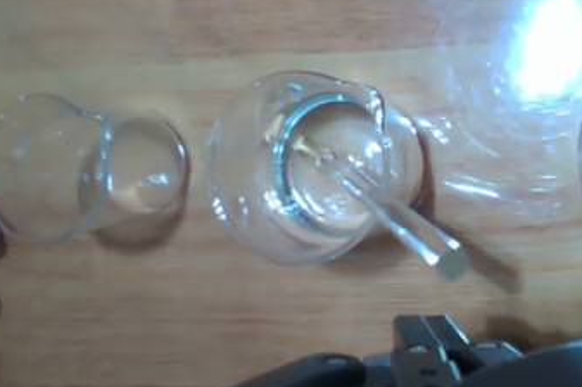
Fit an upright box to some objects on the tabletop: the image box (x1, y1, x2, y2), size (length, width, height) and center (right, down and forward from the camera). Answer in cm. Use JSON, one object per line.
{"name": "clear glass beaker", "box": [209, 73, 425, 264], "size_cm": [11.3, 9.4, 3.5], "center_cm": [0.9, -1.3, 40.6]}

